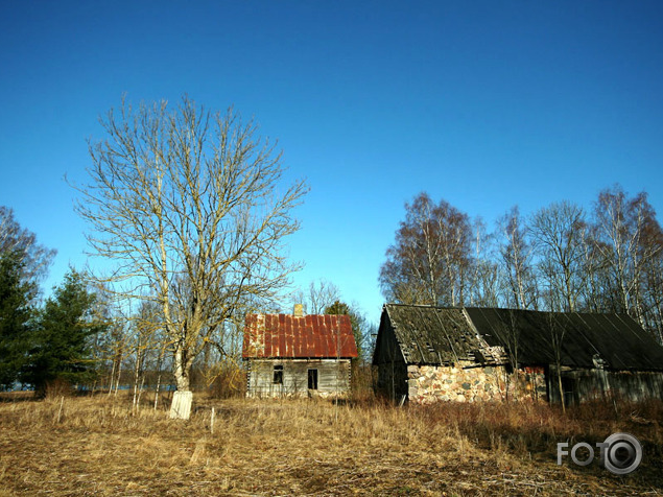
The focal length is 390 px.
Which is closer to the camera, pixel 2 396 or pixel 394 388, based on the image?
pixel 394 388

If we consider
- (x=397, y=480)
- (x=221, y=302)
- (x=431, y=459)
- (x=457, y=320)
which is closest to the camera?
(x=397, y=480)

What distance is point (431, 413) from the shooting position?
13.3 meters

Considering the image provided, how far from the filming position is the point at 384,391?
60.2 ft

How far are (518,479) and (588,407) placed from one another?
9.96 m

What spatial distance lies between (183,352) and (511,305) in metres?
20.6

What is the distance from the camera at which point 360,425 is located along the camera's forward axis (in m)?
11.2

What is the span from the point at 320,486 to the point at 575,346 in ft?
50.7

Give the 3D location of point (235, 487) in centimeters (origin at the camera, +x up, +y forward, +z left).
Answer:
(-370, 601, 148)

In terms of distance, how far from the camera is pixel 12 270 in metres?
18.8

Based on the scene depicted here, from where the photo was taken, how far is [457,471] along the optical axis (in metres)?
6.97

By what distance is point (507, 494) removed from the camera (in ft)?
18.8

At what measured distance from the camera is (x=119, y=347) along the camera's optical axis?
37.4ft

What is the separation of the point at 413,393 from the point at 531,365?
511 centimetres

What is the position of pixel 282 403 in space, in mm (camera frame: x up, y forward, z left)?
(-7630, 19054, 2403)

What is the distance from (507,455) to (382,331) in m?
12.0

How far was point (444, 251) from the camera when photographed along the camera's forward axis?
24038mm

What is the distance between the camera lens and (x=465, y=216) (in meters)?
25.3

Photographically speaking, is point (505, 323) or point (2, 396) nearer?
point (505, 323)

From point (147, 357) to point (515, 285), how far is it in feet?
74.1

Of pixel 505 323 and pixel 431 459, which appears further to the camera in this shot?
pixel 505 323

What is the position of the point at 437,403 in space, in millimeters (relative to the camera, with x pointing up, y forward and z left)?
(-5940, 14800, -4076)

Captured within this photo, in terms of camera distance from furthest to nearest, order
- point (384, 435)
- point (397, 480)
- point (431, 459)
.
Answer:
1. point (384, 435)
2. point (431, 459)
3. point (397, 480)
